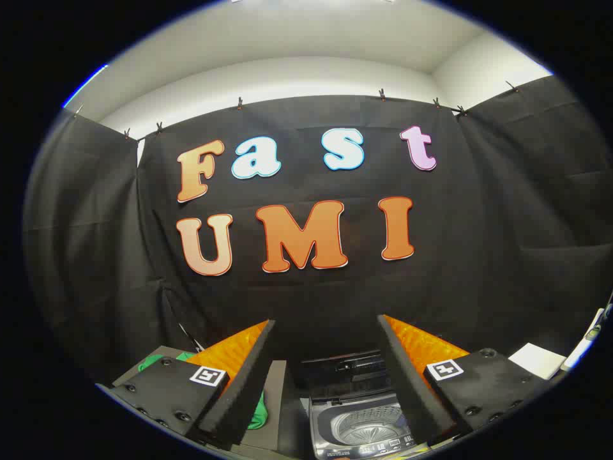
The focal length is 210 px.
1. What is the distance between the camera and point <451, 179>? Give it in centimeters. No need to be exact.
91 centimeters
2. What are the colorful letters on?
The letters are on a black curtain.
3. Give the depth of point <400, 246> relative to the camera. Give it in centimeters. No need to be exact.
89 centimeters
4. Would you say the point located at <188, 337> sits under 50 centimeters away from the camera? Yes or no?
no
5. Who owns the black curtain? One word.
Unknown
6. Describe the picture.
A fisheye view past two gripper fingers shows a black curtain with colorful letters spelling "Fast UMI", with a dark machine with a round opening below and a green item in a container at the lower left.
